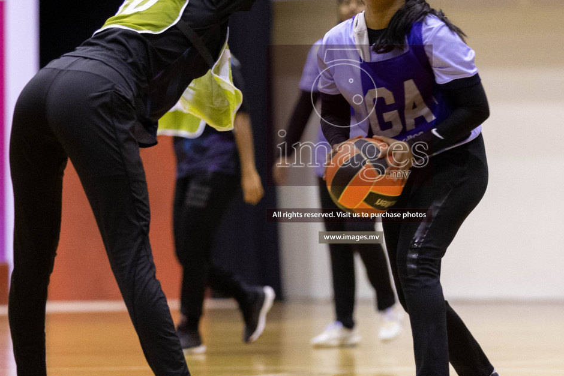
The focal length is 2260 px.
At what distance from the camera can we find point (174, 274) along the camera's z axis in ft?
67.4

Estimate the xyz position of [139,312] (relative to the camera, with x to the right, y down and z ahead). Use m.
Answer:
(-0.43, 0.38, 6.90)

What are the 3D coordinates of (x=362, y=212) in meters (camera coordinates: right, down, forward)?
(0.31, 0.09, 8.58)

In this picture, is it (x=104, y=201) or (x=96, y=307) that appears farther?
(x=96, y=307)

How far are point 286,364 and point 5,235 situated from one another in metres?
7.34

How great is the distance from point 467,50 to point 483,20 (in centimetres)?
1472

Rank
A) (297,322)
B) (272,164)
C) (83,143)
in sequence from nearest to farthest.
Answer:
(83,143) → (297,322) → (272,164)

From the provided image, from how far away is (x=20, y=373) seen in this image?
7.61 metres

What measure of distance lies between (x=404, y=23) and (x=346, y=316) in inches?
262

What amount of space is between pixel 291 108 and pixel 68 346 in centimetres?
872

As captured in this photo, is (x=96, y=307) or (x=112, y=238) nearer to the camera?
(x=112, y=238)

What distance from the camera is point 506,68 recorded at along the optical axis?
22.3m

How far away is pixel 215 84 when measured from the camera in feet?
25.4

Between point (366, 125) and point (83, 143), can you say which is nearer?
point (83, 143)

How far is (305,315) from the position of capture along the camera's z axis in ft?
64.4

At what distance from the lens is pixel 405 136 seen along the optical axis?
811cm

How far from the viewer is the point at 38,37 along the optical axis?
20897mm

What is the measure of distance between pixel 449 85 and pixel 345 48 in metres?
0.48

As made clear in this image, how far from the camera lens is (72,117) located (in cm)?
686

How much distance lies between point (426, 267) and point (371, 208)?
2.01 ft

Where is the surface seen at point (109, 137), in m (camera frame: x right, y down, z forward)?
(-0.53, -0.15, 6.93)

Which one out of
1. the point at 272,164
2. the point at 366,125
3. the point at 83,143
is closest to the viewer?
the point at 83,143

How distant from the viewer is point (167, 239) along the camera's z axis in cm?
2058
